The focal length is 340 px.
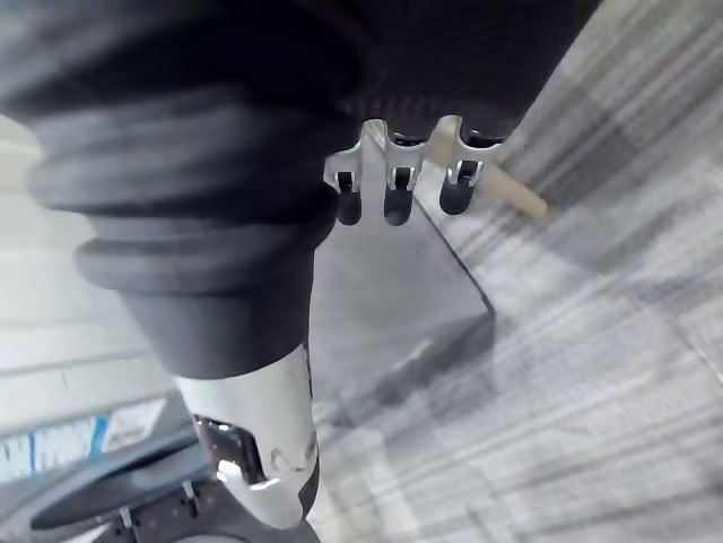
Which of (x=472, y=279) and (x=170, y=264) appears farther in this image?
(x=472, y=279)

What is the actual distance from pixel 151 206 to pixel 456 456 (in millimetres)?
700

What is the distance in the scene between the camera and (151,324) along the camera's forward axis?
0.207 feet

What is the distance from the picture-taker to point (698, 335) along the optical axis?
405 mm

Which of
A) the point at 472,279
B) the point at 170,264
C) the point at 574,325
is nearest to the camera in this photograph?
the point at 170,264

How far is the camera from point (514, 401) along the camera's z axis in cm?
55.3

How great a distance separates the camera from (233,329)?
0.207 feet

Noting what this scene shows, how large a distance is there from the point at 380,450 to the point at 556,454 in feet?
1.174

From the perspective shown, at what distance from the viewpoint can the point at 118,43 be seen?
0.113 ft

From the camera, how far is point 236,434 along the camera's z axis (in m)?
0.078

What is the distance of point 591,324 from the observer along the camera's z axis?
47.7 centimetres

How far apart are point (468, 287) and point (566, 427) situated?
9.97 inches

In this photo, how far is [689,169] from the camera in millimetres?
400

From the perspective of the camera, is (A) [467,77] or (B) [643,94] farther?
(B) [643,94]

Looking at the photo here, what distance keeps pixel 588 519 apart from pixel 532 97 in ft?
2.121

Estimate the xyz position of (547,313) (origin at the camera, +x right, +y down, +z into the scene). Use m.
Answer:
(0.294, 0.044, 0.513)

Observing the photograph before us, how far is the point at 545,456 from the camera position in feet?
1.729

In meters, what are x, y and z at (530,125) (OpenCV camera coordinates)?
(0.269, -0.241, 0.514)

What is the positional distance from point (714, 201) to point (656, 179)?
6.4cm

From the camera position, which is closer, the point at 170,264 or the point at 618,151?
the point at 170,264

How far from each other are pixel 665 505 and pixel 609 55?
1.943ft

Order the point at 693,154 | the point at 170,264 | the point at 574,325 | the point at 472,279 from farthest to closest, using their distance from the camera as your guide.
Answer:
the point at 472,279
the point at 574,325
the point at 693,154
the point at 170,264

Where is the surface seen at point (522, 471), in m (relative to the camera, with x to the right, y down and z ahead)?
(0.276, 0.302, 0.550)
